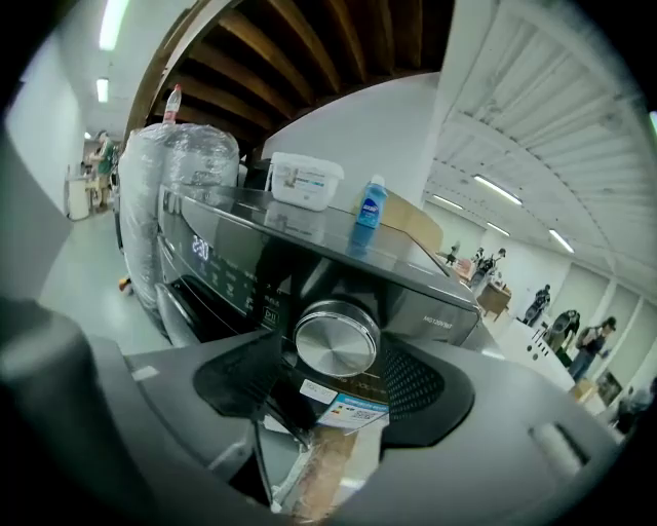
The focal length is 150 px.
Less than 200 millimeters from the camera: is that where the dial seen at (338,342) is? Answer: yes
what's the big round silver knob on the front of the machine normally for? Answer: it's normally turned to pick a setting or program on the machine.
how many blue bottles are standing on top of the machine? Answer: there's just one blue bottle on top of the machine.
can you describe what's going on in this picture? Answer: a gripper is reaching toward the round knob on a dark appliance with a lit display, with a white tub and a bottle sitting on top. it's in a big bright room with wooden stairs overhead and strip lights on the ceiling. there are some people and equipment in the background on the right.
